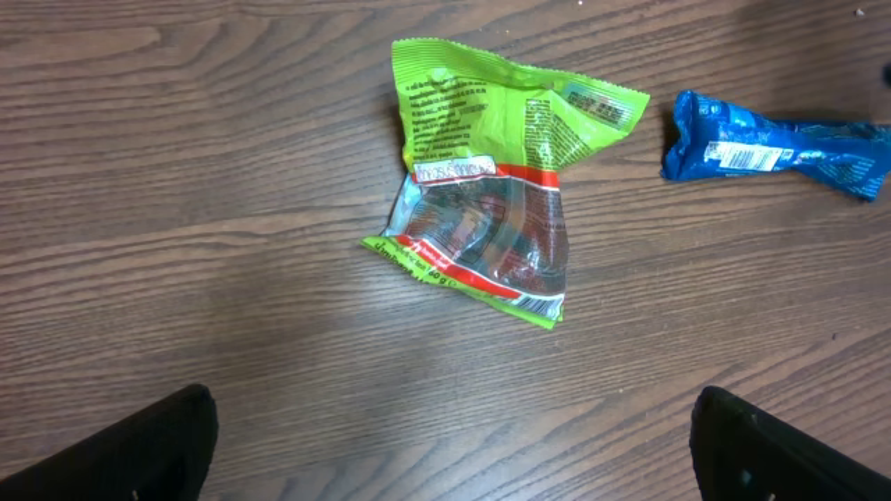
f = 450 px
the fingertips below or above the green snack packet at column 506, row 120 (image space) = below
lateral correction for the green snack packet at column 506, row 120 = right: 0.032 metres
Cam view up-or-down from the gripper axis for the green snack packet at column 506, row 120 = up
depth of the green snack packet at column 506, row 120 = 0.248 metres
